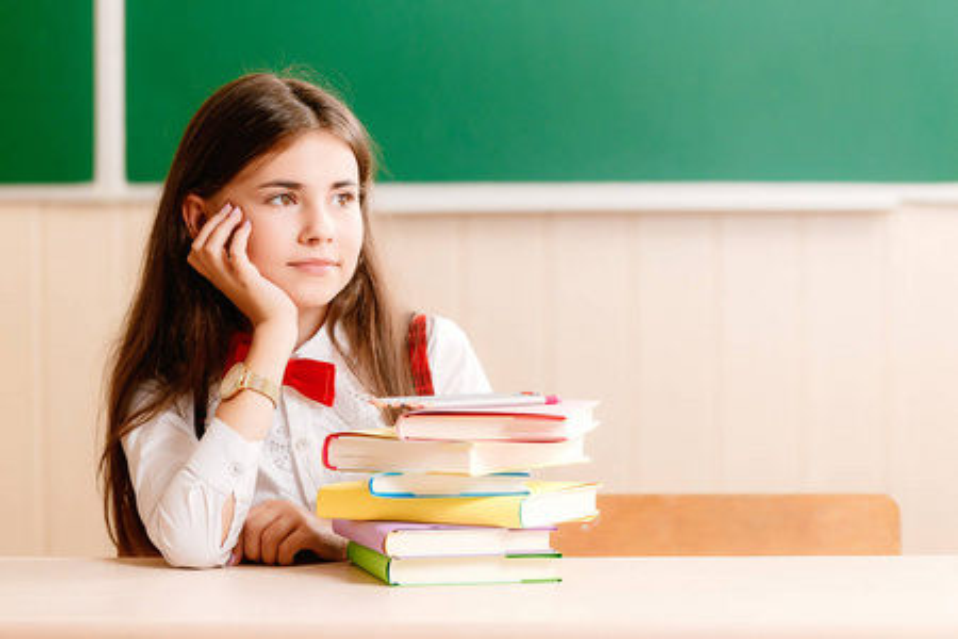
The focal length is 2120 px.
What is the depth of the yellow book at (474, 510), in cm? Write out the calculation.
Edges: (316, 503), (597, 506)
True size ≈ 26.0 cm
Apparent size = √((597 − 316)² + (506 − 503)²) = 281 px
Depth = focal length × true size ÷ apparent size = 2120 × 26.0 ÷ 281 = 196.2 cm
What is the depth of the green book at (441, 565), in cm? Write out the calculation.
Edges: (350, 562), (560, 573)
True size ≈ 19.1 cm
Apparent size = √((560 − 350)² + (573 − 562)²) = 210 px
Depth = focal length × true size ÷ apparent size = 2120 × 19.1 ÷ 210 = 192.8 cm
